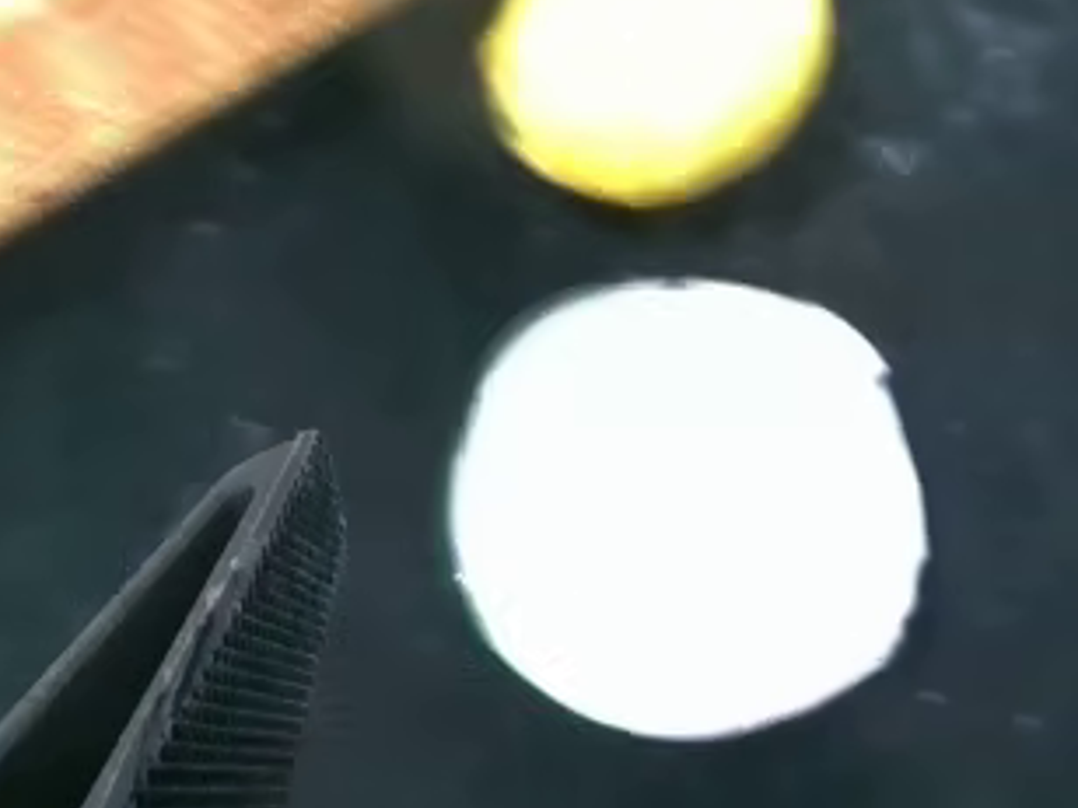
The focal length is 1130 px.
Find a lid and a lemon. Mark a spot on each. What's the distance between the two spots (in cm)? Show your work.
Lid: at (687, 505), depth ≈ 25.7 cm
Lemon: at (659, 40), depth ≈ 24.6 cm
Gap across the image ≈ 10.2 cm
Depth gap = 25.7 − 24.6 = 1.1 cm
Straight-line distance = √(gap across the image² + depth gap²) = √(10.2² + 1.1²) = 10.3 cm
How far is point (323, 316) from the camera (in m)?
0.279
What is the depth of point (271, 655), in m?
0.103
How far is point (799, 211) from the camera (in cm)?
29.5
